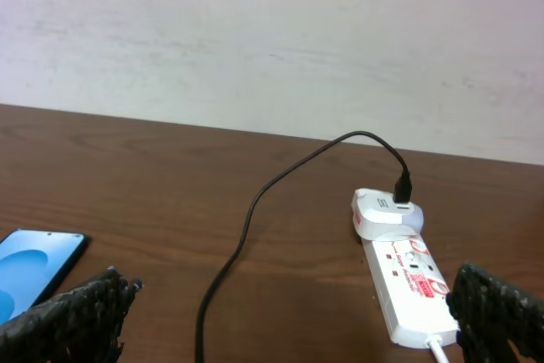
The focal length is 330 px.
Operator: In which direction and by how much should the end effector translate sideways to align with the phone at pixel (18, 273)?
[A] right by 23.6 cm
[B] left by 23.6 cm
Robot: [B]
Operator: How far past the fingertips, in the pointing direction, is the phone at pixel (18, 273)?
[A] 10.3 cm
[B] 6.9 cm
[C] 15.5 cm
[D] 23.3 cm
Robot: [C]
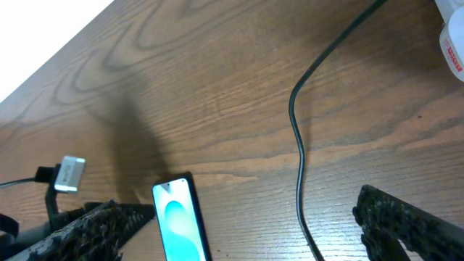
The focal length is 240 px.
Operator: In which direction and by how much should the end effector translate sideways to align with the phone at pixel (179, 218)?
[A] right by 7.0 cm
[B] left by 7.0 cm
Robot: [B]
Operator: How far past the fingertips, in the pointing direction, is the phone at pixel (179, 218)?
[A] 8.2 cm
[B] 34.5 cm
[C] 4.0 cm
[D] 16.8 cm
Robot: [D]
